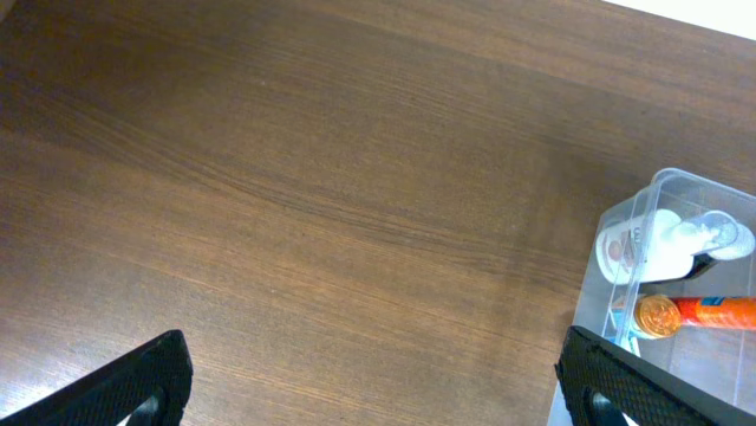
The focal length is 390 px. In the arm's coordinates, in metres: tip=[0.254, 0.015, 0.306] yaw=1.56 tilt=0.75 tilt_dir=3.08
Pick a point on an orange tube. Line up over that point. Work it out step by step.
Orange tube: pixel (717, 312)
Going straight down, the gripper lands at: (363, 334)
Error right in the image ~ 0.312 m
Error up in the image ~ 0.021 m
Image right, in the arm's axes = (cos(yaw), sin(yaw)) = (cos(1.56), sin(1.56)) = (0.011, 1.000)
Image up, in the arm's axes = (-sin(yaw), cos(yaw)) = (-1.000, 0.011)
Move = error right * image right + error up * image up = 0.312 * (0.011, 1.000) + 0.021 * (-1.000, 0.011) = (-0.018, 0.312) m
Goal = tip + move = (0.254, 0.015) + (-0.018, 0.312) = (0.236, 0.327) m
Distance to move = sqrt((-0.018)**2 + 0.312**2) = 0.313 m
Lined up before moving (within 0.02 m)? 0.313 >= 0.02, so no
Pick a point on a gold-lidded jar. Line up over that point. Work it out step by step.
Gold-lidded jar: pixel (657, 314)
Going straight down, the gripper lands at: (363, 334)
Error right in the image ~ 0.283 m
Error up in the image ~ 0.021 m
Image right, in the arm's axes = (cos(yaw), sin(yaw)) = (cos(1.56), sin(1.56)) = (0.011, 1.000)
Image up, in the arm's axes = (-sin(yaw), cos(yaw)) = (-1.000, 0.011)
Move = error right * image right + error up * image up = 0.283 * (0.011, 1.000) + 0.021 * (-1.000, 0.011) = (-0.018, 0.283) m
Goal = tip + move = (0.254, 0.015) + (-0.018, 0.283) = (0.236, 0.298) m
Distance to move = sqrt((-0.018)**2 + 0.283**2) = 0.284 m
Lined up before moving (within 0.02 m)? 0.284 >= 0.02, so no
